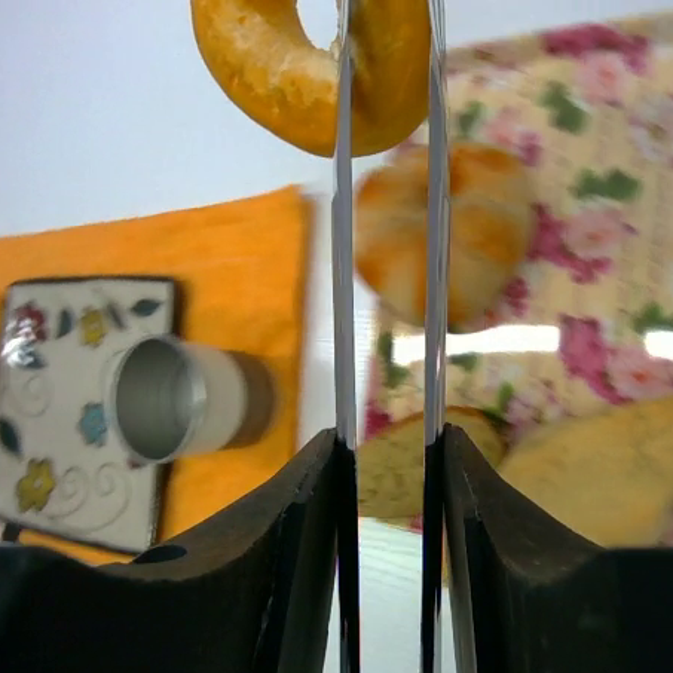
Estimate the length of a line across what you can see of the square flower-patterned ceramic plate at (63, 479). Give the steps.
True span ≈ 21.2 cm
Edge pixels: (68, 539), (91, 278)
Apparent span = sqrt((91 - 68)^2 + (539 - 278)^2) = 262 px
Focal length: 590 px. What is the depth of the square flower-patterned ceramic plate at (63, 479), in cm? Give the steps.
Depth = focal length * true span / apparent span = 590 * 21.2 / 262 = 47.7 cm
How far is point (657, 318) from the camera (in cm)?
30.4
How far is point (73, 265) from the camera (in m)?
0.51
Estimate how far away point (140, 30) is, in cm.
49.9
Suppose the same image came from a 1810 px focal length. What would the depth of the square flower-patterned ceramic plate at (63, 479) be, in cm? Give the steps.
Depth = focal length * true span / apparent span = 1810 * 21.2 / 262 = 146.5 cm
